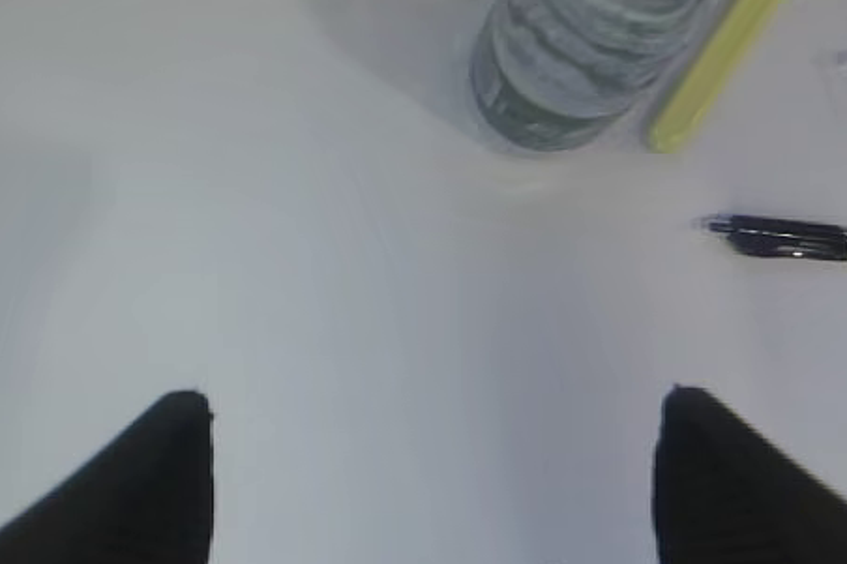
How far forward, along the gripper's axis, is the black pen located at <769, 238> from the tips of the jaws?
0.24 m
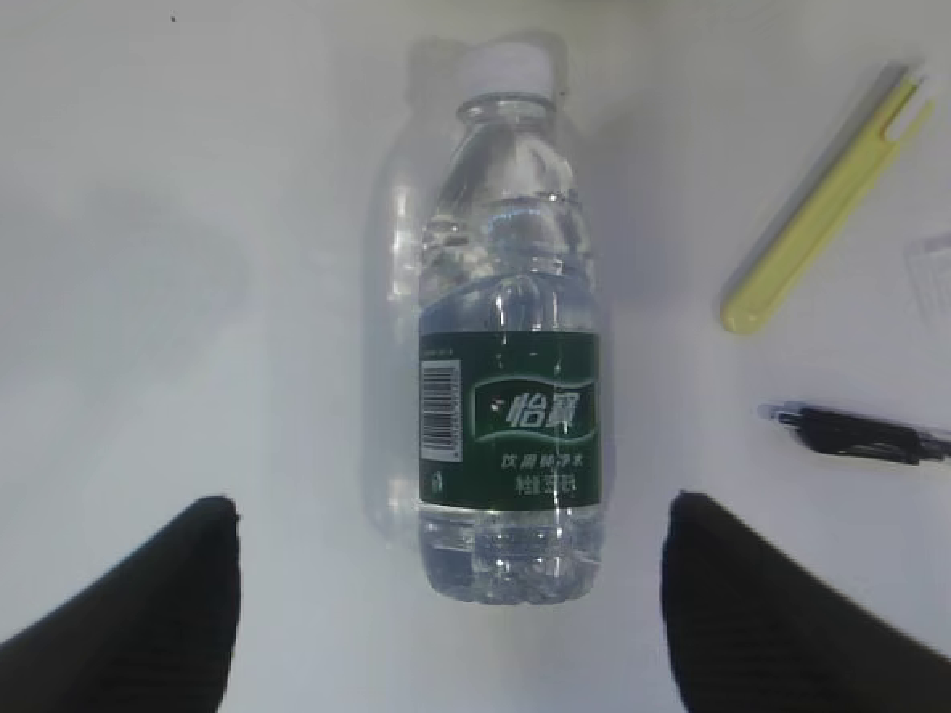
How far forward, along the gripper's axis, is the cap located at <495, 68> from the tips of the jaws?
0.17 m
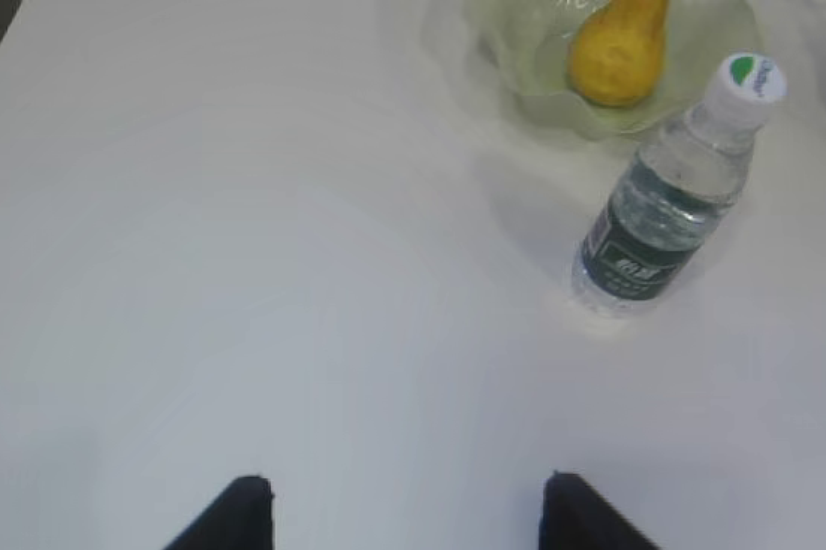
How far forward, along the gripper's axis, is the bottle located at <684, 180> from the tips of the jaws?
0.27 m
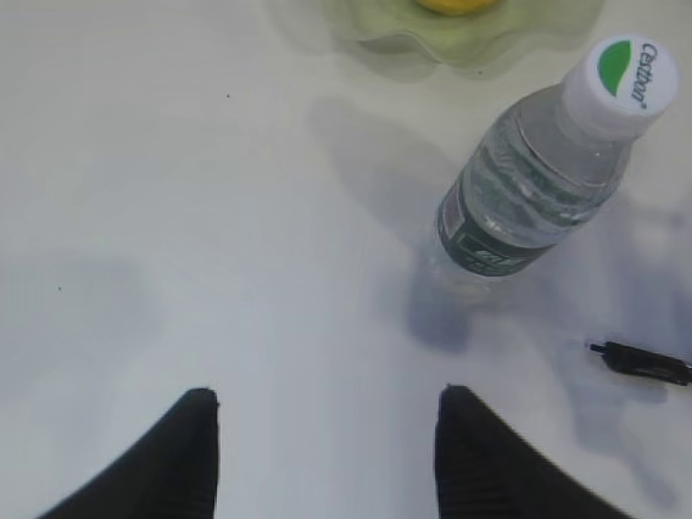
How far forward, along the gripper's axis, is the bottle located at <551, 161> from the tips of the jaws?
0.13 m
